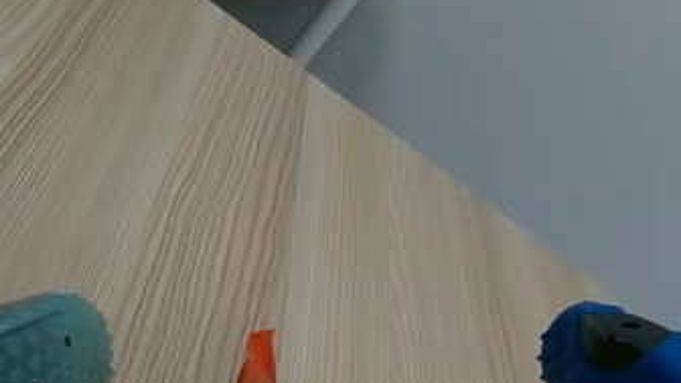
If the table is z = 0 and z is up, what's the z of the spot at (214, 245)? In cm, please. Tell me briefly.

The spot at (214, 245) is 0.0cm above the table.

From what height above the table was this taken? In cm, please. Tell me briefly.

The camera is 23.3cm above the table.

